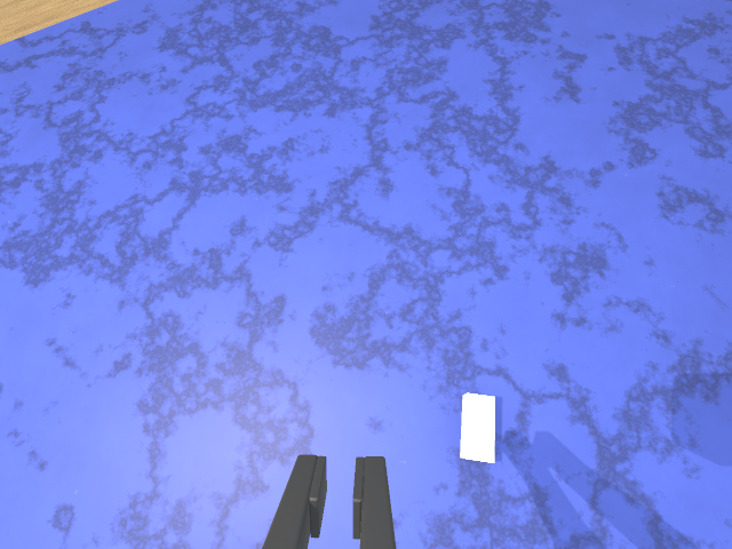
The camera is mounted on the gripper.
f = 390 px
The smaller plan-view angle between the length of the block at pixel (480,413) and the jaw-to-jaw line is 83 deg.
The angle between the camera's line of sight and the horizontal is 67 deg.
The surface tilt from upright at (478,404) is 90 deg.
